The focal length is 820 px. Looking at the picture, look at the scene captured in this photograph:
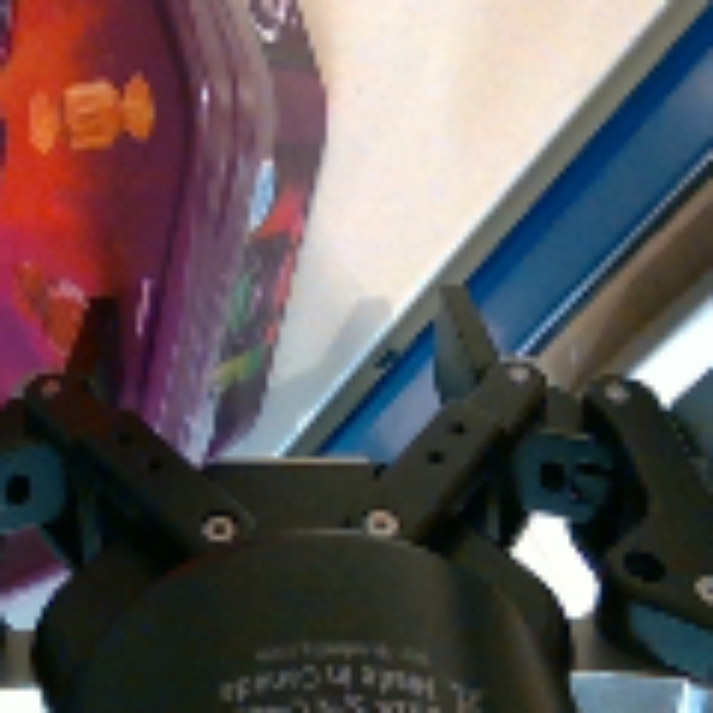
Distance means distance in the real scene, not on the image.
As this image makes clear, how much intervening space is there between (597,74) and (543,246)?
3.5cm

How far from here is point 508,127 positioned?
0.694 ft

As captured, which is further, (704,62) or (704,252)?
(704,252)

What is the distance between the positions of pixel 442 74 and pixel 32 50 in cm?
10.3

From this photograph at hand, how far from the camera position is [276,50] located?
201mm

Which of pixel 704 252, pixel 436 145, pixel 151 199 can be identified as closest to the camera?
pixel 151 199

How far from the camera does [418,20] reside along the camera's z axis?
0.700 feet

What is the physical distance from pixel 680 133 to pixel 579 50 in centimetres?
3.2

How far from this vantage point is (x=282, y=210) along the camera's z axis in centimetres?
21.4

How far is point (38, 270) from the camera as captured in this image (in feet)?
0.633

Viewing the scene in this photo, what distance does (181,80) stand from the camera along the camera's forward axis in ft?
0.559

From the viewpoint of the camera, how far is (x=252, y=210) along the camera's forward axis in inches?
7.74

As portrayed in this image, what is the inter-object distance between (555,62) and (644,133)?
25 mm

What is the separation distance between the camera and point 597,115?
8.13 inches

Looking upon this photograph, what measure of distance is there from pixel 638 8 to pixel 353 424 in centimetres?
11.1

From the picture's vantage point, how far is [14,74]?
18.7 centimetres

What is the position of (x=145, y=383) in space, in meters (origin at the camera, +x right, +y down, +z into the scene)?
(-0.049, 0.005, 0.185)

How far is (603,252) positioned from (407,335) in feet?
0.187

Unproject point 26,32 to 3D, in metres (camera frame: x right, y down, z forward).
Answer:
(-0.078, -0.058, 0.184)

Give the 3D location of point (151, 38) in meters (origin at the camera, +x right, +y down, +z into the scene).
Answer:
(-0.044, -0.052, 0.172)

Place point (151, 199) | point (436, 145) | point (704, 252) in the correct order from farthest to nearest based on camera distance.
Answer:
1. point (704, 252)
2. point (436, 145)
3. point (151, 199)

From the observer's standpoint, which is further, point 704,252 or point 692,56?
point 704,252

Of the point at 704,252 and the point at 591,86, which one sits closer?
the point at 591,86
